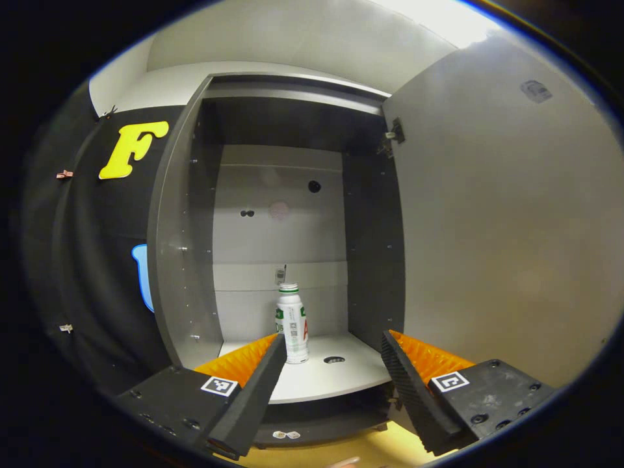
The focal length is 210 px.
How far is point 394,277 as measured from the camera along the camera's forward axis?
351mm

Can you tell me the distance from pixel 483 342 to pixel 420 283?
0.147 meters

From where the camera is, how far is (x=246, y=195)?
0.518m

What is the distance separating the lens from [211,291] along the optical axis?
440 millimetres

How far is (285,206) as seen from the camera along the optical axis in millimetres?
541

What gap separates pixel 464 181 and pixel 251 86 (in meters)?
0.391

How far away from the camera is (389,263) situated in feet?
1.211

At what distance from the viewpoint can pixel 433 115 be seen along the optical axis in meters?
0.225

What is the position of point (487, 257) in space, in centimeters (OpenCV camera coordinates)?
(19.4, 3.0, 17.0)

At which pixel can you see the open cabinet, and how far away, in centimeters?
(184, 227), 29.4 centimeters

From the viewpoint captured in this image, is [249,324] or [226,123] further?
[249,324]

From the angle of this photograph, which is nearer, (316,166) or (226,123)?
(226,123)

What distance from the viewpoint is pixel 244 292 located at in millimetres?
496

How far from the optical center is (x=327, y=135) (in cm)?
46.6

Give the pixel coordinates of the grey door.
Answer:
(519, 227)

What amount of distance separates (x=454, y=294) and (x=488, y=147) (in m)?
0.213

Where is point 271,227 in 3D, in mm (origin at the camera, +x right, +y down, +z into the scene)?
(-105, -20, 529)

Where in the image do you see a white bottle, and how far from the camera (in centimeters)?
[292,323], 38.4 centimeters

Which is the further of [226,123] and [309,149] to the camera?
[309,149]

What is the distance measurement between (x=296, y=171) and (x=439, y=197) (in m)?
0.404

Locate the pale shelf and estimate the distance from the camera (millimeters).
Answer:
(337, 377), 304 millimeters
